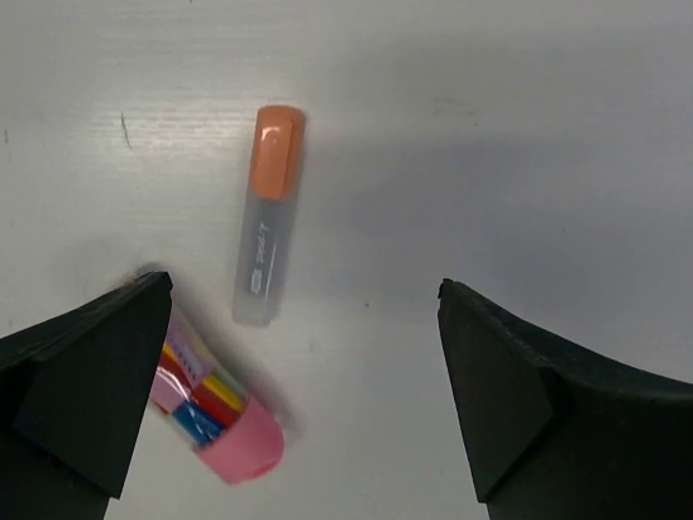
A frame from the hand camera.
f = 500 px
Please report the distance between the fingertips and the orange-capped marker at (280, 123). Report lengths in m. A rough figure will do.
0.12 meters.
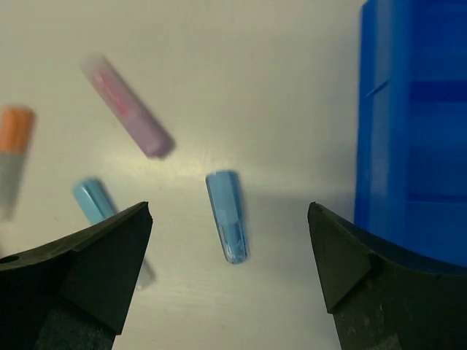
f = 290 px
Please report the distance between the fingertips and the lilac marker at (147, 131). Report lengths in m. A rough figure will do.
0.16 meters.
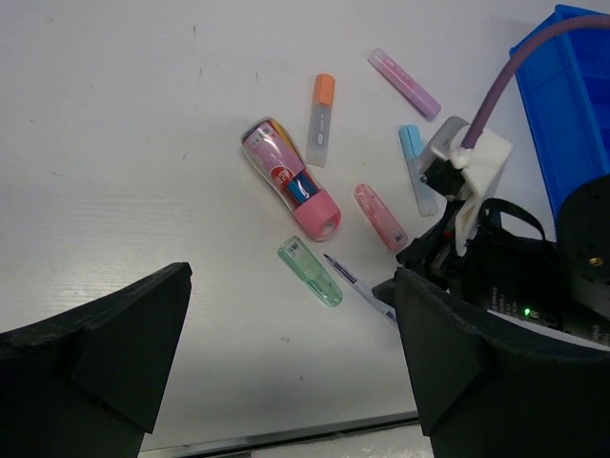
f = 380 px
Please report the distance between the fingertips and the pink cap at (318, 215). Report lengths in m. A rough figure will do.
0.23 meters.
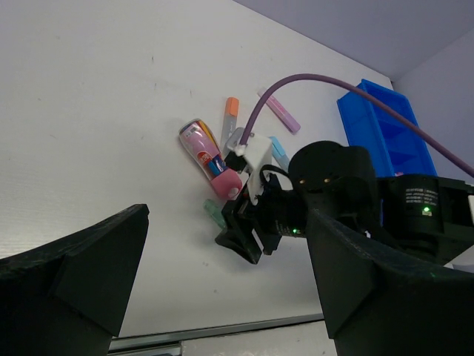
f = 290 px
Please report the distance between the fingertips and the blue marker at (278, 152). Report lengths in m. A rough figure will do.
0.43 meters.
